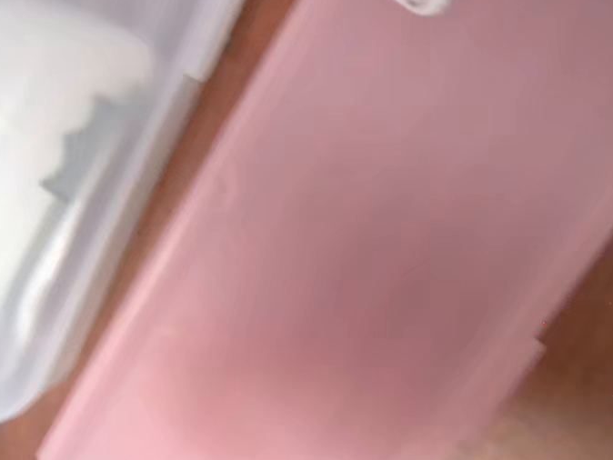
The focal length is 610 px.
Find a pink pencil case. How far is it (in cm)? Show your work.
Position in the image: (415, 228)
Edge pixels: (241, 99), (556, 313)
Span in the image = √((556 − 241)² + (313 − 99)²) = 381 px
Physical span ≈ 8.4 cm
Depth = focal length × physical span / span in the image = 610 × 8.4 / 381 = 13.4 cm
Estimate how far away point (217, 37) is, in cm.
13.6
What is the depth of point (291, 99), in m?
0.14
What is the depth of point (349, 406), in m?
0.15
